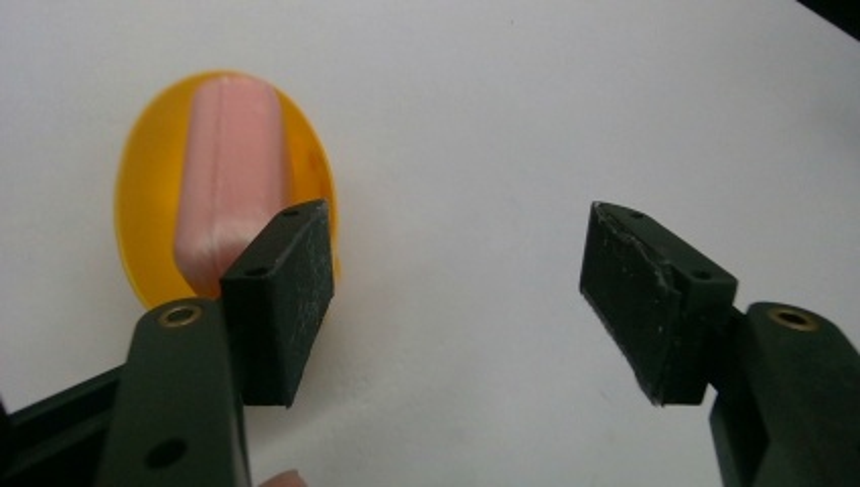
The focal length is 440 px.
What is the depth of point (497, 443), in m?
0.175
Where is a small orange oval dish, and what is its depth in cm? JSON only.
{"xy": [151, 191], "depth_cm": 16.4}
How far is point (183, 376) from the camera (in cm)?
6.1
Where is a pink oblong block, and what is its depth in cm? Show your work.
Pixel: (228, 169)
Edges: (184, 178), (286, 191)
Apparent size = sqrt((286 - 184)^2 + (191 - 178)^2) = 103 px
Real size: about 3.1 cm
Depth = focal length * real size / apparent size = 440 * 3.1 / 103 = 13.2 cm
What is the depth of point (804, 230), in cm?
26.9
